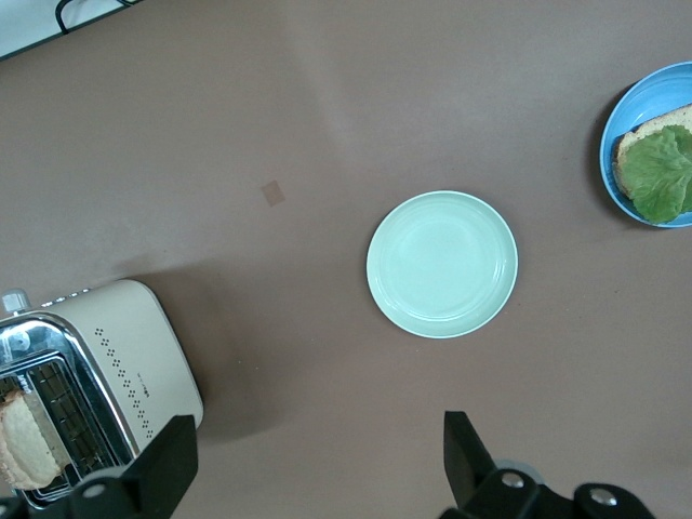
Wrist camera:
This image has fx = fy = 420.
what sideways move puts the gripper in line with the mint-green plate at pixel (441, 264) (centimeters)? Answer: Approximately 13.5 centimeters to the right.
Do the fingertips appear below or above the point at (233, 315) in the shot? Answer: In the shot, the fingertips are below the point at (233, 315).
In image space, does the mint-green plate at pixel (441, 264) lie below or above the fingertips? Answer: The mint-green plate at pixel (441, 264) appears above the fingertips in the image.
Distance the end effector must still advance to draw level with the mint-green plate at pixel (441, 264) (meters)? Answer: Around 0.410 meters forward.
